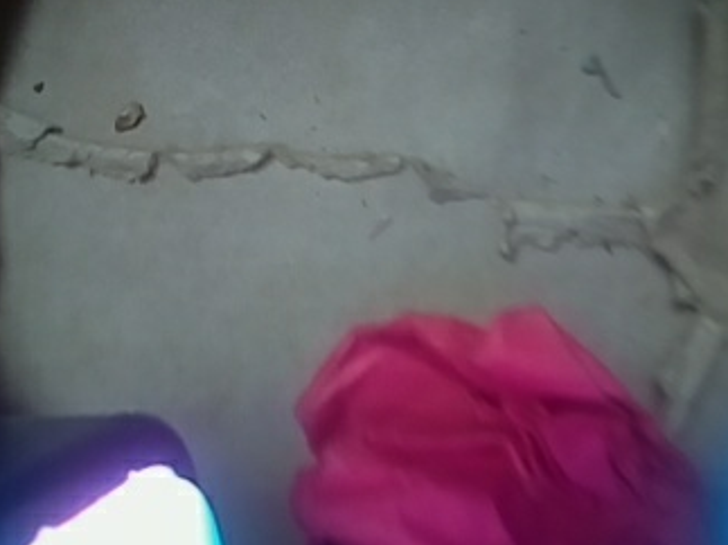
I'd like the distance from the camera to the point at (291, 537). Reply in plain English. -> Approximately 11.6 cm.
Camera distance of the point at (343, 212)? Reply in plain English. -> 11.1 cm or so.
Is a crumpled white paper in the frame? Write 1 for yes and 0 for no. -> 0
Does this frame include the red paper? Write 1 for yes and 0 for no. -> 1
